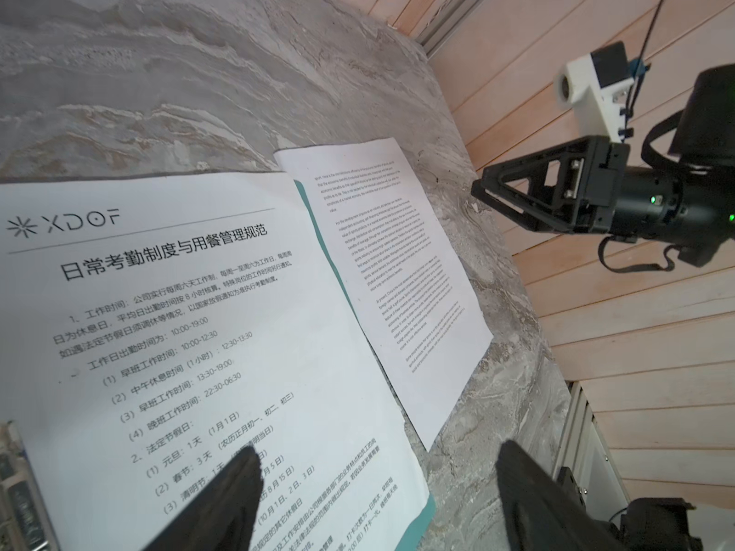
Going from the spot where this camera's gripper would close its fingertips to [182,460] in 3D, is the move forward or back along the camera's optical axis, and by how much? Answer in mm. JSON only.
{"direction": "forward", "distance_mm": 78}

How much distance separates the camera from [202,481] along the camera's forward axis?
174mm

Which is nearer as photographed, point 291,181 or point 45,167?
point 45,167

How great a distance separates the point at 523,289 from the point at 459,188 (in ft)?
0.745

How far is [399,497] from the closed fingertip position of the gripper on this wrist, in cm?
20.2

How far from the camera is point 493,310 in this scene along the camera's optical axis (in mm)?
471

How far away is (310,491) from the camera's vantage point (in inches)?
8.27

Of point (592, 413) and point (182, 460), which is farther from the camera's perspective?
point (592, 413)

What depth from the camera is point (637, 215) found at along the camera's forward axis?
0.831ft

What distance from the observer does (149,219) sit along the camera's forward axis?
0.198 metres

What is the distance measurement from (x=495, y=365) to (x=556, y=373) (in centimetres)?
23.0

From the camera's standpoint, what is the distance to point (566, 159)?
0.783ft

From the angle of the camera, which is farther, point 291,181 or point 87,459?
point 291,181

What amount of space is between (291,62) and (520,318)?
0.488 meters

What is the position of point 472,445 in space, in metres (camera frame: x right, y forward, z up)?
(0.120, 0.341, -0.180)

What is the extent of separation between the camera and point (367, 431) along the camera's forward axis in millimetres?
251

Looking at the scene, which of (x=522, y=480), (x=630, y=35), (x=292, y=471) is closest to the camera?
(x=522, y=480)

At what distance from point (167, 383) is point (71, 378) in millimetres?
40

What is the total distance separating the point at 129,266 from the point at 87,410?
0.072m

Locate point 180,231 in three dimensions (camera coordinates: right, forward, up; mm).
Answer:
(-121, 208, 27)

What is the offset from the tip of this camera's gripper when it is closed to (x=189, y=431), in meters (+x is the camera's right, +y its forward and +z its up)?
(-0.103, 0.085, -0.030)

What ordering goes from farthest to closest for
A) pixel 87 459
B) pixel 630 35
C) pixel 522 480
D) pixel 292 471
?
pixel 630 35 → pixel 292 471 → pixel 87 459 → pixel 522 480

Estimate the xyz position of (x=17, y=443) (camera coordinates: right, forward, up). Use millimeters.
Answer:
(-150, 137, -68)

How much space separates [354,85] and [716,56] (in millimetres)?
507

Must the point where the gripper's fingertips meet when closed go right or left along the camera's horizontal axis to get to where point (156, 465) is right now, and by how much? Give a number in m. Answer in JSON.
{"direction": "left", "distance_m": 0.113}

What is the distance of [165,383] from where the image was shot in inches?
6.99

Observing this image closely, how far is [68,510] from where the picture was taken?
140 millimetres
